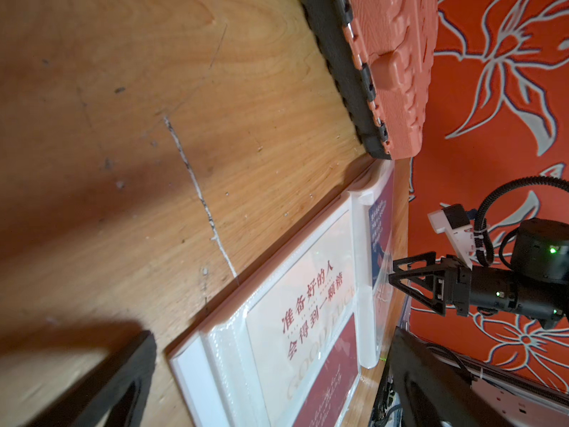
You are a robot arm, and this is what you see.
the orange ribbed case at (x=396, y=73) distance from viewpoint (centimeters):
18.1
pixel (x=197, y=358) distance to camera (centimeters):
11.4
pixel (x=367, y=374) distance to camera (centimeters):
40.8
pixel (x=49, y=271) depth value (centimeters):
6.8
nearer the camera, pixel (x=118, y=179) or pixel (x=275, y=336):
pixel (x=118, y=179)
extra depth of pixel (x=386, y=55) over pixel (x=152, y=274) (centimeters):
7.9
